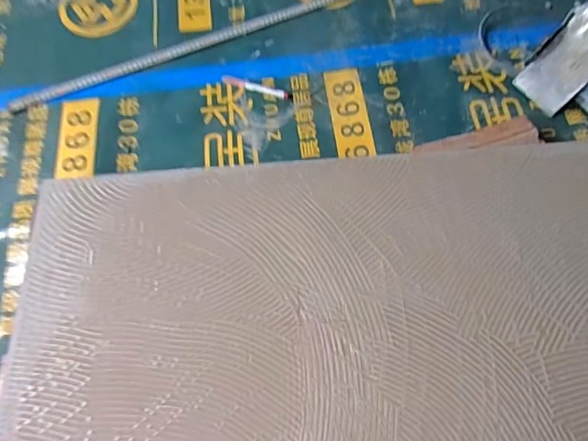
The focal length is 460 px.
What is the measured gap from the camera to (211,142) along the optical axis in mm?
831

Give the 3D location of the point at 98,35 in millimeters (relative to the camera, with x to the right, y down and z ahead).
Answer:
(-394, -374, 938)

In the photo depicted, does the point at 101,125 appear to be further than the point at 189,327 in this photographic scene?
Yes

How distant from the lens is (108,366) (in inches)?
25.31

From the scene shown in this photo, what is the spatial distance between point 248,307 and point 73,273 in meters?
0.27

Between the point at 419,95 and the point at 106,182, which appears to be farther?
the point at 419,95

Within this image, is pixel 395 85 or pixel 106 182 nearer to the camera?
pixel 106 182

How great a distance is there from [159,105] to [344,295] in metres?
0.50

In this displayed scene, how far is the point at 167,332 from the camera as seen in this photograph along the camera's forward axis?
65.0cm

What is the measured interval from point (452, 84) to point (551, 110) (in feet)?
0.59

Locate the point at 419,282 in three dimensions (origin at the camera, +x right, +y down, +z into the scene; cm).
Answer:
(18.1, 8.8, 65.8)

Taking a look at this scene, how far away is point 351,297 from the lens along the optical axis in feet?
2.17

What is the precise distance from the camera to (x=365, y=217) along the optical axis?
694mm

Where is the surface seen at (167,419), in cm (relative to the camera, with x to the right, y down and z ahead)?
(-16.0, 25.4, 61.4)

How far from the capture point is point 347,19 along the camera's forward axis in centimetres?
91.9

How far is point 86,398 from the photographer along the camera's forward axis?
0.63 meters

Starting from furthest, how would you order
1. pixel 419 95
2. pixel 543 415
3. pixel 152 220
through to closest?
pixel 419 95 > pixel 152 220 > pixel 543 415

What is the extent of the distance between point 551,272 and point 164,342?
54.9cm

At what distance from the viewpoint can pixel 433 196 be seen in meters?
0.70

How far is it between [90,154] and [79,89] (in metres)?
0.15

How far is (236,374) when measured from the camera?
24.67 inches

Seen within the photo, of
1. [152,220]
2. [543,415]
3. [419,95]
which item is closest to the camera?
[543,415]

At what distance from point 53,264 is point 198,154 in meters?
0.29
